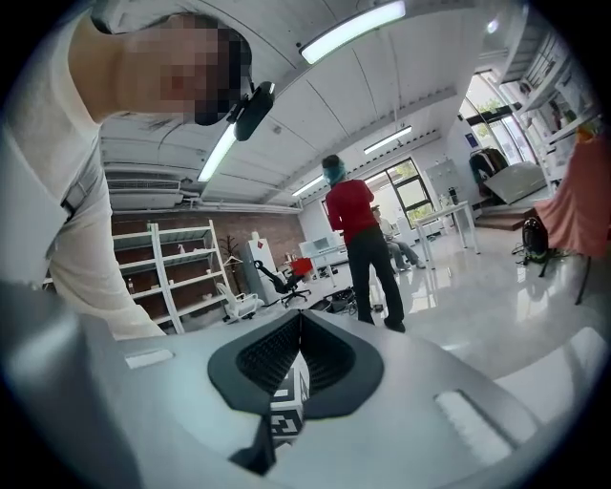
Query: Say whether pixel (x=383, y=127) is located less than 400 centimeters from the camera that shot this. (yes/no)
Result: yes
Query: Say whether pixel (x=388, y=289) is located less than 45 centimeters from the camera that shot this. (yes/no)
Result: no
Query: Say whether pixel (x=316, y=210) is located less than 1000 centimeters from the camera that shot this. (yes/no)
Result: yes
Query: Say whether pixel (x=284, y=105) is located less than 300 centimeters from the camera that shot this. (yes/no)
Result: yes
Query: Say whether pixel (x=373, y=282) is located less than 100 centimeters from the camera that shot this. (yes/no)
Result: no
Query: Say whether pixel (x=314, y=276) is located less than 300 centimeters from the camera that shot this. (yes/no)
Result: no
